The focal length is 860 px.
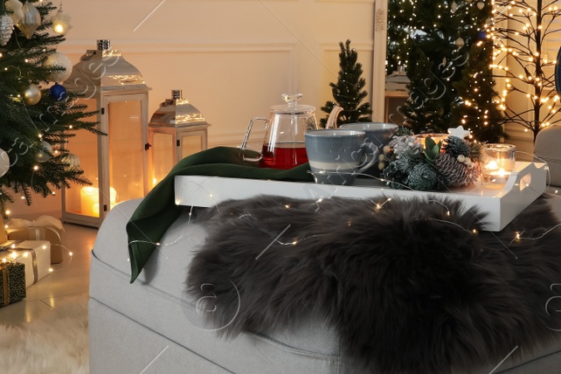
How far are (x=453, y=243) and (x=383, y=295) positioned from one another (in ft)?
0.49

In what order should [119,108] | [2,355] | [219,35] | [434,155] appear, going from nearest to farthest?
[434,155]
[2,355]
[119,108]
[219,35]

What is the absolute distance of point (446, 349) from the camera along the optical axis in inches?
46.5

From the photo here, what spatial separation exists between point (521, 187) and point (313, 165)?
1.22 ft

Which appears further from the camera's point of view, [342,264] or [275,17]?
[275,17]

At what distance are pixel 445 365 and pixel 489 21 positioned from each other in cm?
328

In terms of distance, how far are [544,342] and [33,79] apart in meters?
1.71

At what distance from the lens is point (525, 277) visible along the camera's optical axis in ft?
4.21

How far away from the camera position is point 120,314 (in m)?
1.68

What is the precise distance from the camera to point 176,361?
150 centimetres

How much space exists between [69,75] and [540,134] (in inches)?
70.2

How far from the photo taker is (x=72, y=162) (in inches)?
108

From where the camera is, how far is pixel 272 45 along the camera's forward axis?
4420 millimetres

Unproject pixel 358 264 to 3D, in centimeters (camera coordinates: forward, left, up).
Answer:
(119, -11, -11)

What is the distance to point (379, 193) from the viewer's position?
142 centimetres

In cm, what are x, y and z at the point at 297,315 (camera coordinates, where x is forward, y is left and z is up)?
(118, -3, -17)

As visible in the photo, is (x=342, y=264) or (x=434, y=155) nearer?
(x=342, y=264)

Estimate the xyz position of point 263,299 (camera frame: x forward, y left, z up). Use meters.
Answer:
(1.23, 0.02, -0.16)

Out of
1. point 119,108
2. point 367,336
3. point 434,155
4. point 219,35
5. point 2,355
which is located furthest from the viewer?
point 219,35

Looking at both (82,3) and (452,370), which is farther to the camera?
(82,3)

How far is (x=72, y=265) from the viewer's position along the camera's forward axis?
9.97 feet

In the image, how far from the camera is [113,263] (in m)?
1.68

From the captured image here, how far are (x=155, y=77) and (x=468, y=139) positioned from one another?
2.61 m
